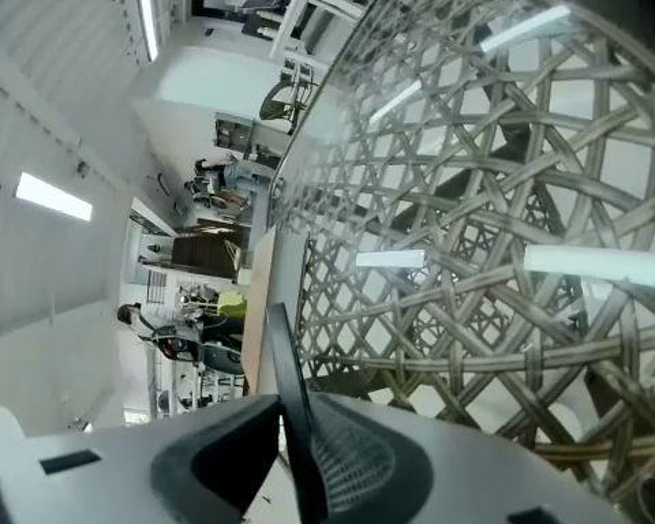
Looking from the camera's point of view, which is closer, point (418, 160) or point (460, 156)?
point (460, 156)

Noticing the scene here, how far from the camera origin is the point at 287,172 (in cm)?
46.0

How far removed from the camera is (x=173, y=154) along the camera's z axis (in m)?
3.571

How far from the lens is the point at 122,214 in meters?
2.541

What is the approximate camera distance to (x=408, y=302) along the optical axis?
0.132 meters

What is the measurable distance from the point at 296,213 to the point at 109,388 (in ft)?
16.016

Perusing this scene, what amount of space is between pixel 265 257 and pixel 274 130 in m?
3.626

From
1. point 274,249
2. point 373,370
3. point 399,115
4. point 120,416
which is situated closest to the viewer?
point 373,370

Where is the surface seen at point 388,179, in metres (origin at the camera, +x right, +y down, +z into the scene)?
(0.052, -0.069, 0.171)

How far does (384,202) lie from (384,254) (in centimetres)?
4.5

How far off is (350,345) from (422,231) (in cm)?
10.9

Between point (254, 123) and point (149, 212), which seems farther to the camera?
point (149, 212)

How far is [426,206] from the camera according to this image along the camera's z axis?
133 millimetres

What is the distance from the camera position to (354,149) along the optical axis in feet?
0.747

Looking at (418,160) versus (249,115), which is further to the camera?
(249,115)

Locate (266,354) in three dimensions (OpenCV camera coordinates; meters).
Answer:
(-0.070, 0.108, 0.219)

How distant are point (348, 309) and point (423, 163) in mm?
131

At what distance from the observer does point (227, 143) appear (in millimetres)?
3365

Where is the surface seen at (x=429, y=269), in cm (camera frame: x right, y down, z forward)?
(6.2, 0.3, 12.4)

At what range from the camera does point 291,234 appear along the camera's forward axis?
0.849 feet

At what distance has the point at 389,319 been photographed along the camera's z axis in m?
0.142

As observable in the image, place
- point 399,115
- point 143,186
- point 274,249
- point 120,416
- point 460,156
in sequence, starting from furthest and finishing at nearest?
point 143,186 → point 120,416 → point 274,249 → point 399,115 → point 460,156

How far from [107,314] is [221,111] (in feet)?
12.878
